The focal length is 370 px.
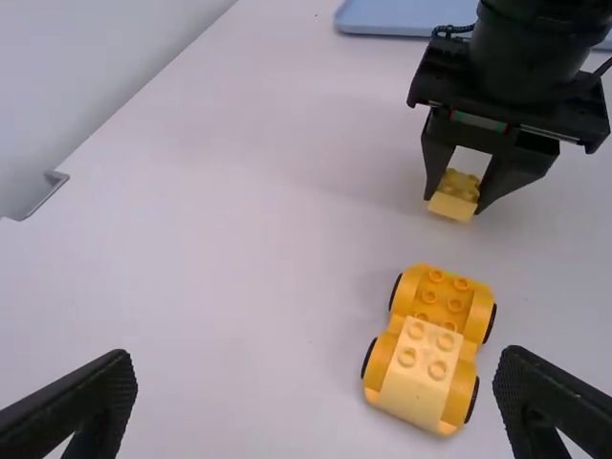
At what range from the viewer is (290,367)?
0.791 feet

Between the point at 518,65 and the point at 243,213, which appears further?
the point at 243,213

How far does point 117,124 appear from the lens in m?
0.44

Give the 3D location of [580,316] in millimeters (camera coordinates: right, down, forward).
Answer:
(169, 53, 235)

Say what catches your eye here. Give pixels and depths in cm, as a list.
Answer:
- pale yellow four-stud block (421, 362): 19.3 cm

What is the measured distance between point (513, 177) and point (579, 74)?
61 millimetres

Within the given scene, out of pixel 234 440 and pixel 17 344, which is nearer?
pixel 234 440

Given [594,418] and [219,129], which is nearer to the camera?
[594,418]

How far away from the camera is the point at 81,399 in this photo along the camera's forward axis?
0.243 feet

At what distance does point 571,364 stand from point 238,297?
21.8cm

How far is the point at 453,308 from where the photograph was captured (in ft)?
0.74

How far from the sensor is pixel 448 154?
0.23 meters

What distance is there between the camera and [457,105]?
0.20 metres

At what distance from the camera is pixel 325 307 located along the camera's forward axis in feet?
0.86

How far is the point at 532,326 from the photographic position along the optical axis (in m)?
0.23

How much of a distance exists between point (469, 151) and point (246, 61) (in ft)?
1.04

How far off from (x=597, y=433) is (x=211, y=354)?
230mm

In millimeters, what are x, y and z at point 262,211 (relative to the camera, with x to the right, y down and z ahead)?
(-45, -19, 326)
